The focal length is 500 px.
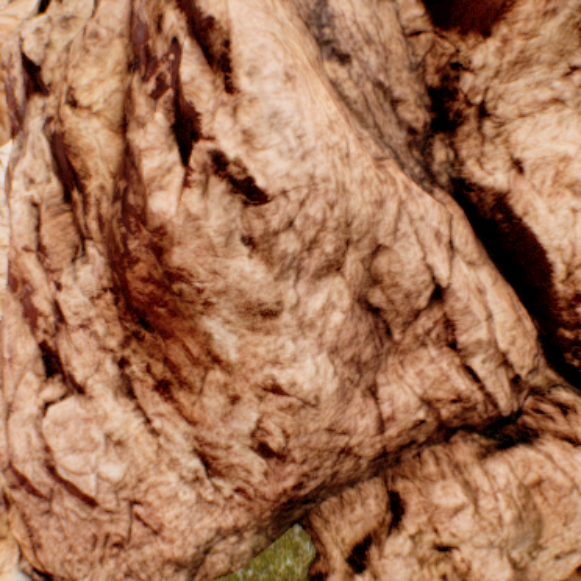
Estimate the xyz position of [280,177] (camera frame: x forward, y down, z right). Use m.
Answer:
(3.58, -0.80, -0.07)

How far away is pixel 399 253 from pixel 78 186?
10.8ft

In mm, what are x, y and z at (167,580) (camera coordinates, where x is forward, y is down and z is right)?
(5290, 3104, -1306)

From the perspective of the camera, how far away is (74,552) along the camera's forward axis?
5.81 m

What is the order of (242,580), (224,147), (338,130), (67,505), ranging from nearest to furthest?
(224,147) < (338,130) < (242,580) < (67,505)

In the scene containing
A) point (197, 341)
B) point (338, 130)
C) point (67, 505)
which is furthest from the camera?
point (67, 505)

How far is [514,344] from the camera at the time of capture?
14.8 feet

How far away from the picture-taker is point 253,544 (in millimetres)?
5058

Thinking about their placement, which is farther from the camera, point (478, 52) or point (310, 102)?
point (478, 52)

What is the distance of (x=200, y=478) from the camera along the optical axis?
195 inches

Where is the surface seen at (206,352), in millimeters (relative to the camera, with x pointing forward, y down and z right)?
(4256, 531, -706)

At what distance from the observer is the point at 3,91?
9712 mm

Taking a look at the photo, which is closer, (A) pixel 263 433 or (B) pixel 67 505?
(A) pixel 263 433

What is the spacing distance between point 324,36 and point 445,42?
112 centimetres

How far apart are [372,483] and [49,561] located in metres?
4.13

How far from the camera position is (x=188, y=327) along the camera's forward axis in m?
4.20

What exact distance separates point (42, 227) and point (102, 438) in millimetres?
2337

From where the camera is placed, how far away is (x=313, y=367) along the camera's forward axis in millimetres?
4065

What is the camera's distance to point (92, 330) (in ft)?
16.1

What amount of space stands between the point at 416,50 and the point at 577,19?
131 centimetres

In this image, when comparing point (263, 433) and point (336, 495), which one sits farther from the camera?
point (336, 495)

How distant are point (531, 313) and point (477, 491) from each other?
1722mm

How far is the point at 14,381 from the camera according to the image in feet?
18.9
